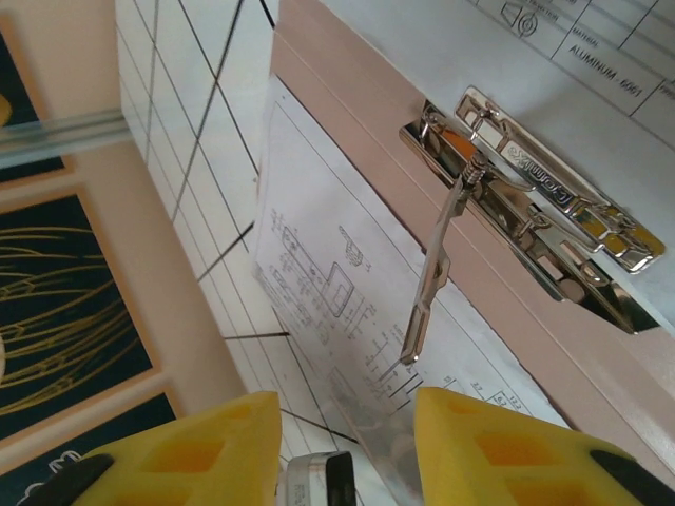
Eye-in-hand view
Could you work out the distance between the metal clip at x=538, y=201 and the spot at pixel x=284, y=121?
The estimated distance from the spot at pixel x=284, y=121 to the metal clip at x=538, y=201 is 156 mm.

What's the depth of the metal clip at x=538, y=201 in this frame?
Seen from the camera, the metal clip at x=538, y=201 lies at a depth of 128 mm.

Depth of the spot at pixel x=667, y=292 from the viewer?
The camera is separated from the spot at pixel x=667, y=292 by 107 mm.

How far is the spot at pixel x=528, y=453 from the spot at pixel x=431, y=81?
The Euclidean distance from the spot at pixel x=528, y=453 to the spot at pixel x=431, y=81 measures 120 mm.

Length of the straight line joining the spot at pixel x=488, y=391 and the spot at pixel x=22, y=460?
The distance separating the spot at pixel x=488, y=391 and the spot at pixel x=22, y=460 is roughly 683 mm.

What's the difference between how far the spot at pixel x=431, y=81 is and how far the spot at pixel x=528, y=453 is from the camera?
Seen from the camera, the spot at pixel x=431, y=81 lies further off than the spot at pixel x=528, y=453 by about 75 mm.

I need the actual distance from the spot at pixel x=671, y=167 to the spot at pixel x=667, y=292, not the on-screen one.
The distance of the spot at pixel x=671, y=167 from the spot at pixel x=667, y=292 is about 33 mm.

